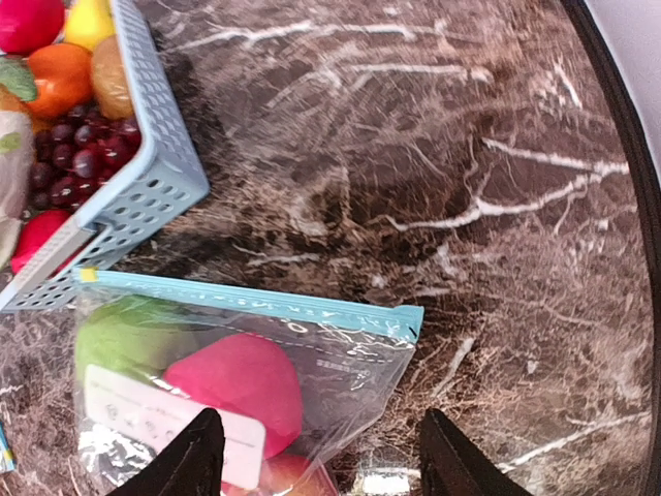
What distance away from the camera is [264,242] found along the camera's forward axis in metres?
0.231

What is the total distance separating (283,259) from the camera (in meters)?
0.226

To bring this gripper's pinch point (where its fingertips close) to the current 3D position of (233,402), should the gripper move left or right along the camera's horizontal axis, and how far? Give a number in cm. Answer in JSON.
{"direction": "left", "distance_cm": 3.9}

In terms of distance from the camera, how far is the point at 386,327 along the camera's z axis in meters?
0.155

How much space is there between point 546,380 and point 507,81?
206 millimetres

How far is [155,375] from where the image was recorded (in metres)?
0.153

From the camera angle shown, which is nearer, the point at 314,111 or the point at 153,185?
the point at 153,185

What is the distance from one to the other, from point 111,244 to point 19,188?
0.293ft

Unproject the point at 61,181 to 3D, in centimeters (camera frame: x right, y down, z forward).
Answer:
(-19.7, -5.1, 21.6)

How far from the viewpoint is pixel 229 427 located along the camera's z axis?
13.8cm

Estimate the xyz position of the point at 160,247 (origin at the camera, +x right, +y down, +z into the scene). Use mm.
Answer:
(-120, -1, 248)

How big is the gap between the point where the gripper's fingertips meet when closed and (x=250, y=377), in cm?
7.0

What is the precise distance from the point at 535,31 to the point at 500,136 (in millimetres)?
116

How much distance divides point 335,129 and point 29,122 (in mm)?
237

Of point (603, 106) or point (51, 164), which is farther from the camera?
point (51, 164)

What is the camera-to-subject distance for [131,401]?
0.498 feet

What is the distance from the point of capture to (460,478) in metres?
0.062

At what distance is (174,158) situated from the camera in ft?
0.642

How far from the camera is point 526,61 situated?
0.695 feet

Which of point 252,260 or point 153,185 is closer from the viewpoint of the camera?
point 153,185

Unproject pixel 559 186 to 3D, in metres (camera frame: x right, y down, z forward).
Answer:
(0.157, -0.041, 0.195)

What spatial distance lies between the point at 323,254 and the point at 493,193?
4.53 inches

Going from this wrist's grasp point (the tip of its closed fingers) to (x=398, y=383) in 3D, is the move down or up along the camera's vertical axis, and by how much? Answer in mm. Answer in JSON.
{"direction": "down", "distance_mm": 29}

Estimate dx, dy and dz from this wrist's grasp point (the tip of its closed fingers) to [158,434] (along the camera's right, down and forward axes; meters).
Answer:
(-0.081, 0.040, 0.053)

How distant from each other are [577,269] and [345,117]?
186mm
